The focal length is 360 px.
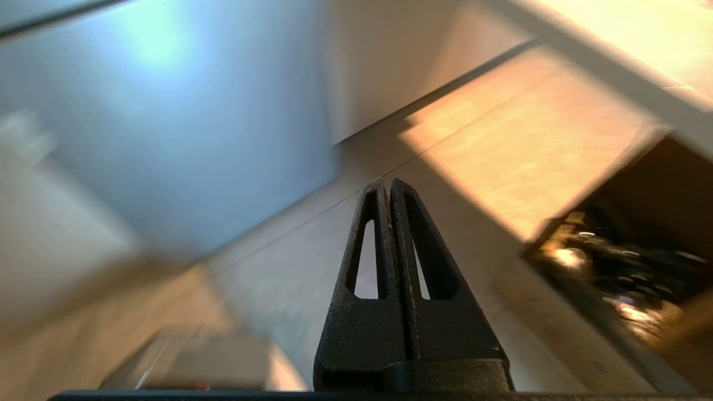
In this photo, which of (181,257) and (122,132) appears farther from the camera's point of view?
(181,257)

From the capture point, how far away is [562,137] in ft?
4.496

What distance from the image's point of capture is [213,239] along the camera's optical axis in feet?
3.550

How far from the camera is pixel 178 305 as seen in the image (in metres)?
1.095

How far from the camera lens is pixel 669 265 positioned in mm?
1081

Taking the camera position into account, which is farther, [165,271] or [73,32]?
[165,271]

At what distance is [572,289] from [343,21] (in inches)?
34.96

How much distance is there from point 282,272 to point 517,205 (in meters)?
0.819

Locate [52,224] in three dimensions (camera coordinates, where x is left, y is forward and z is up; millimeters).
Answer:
(692, 809, -51)

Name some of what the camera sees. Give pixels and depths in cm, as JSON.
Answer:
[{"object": "tiled floor", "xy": [312, 268], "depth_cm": 113.4}, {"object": "open box", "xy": [629, 250], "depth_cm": 105.7}]

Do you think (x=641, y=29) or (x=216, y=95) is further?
(x=216, y=95)

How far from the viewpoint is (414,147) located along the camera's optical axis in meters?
1.361

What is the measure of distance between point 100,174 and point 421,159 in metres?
0.978

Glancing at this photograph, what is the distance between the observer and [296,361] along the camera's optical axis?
1001 millimetres

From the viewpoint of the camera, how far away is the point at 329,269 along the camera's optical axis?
3.690 ft

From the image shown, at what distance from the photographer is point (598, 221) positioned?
44.23 inches

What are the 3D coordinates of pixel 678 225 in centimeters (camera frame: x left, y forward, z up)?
(-95.6, 105.7, -7.2)

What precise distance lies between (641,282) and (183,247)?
134.3 centimetres
